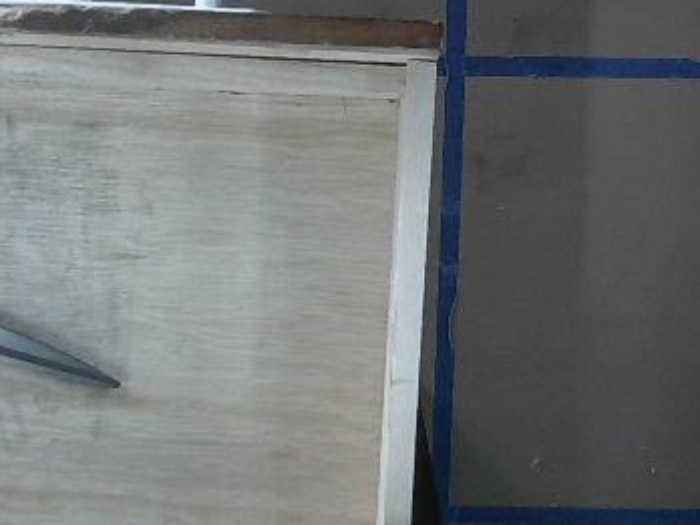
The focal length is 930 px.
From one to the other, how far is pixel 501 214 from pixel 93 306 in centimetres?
21.1

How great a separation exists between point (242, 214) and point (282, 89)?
0.177 ft

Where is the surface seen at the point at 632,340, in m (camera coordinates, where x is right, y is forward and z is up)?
(0.146, 0.485, -0.040)

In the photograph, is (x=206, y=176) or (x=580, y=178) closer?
(x=206, y=176)

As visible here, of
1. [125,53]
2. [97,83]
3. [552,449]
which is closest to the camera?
[125,53]

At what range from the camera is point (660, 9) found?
44.8 centimetres

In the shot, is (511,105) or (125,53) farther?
(511,105)

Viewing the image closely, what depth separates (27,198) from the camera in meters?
0.357

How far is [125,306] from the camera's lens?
0.361m

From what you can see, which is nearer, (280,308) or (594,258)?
(280,308)

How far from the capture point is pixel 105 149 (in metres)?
0.355

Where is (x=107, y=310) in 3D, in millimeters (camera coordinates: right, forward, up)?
(-93, 362, -18)

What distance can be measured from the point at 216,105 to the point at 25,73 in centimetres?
7.0

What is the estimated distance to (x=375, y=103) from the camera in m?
0.352

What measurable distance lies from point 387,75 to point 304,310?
0.322 ft

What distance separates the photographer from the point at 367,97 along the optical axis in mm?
337

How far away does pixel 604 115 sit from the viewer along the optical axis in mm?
460

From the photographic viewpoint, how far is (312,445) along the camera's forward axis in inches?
14.48

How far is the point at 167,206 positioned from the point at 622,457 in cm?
28.4

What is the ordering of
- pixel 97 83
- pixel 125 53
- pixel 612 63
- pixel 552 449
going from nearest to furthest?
pixel 125 53, pixel 97 83, pixel 612 63, pixel 552 449

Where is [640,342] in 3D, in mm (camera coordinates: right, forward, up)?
(150, 485, -41)

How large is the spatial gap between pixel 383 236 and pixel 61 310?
0.416 feet

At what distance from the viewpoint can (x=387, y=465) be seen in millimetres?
332
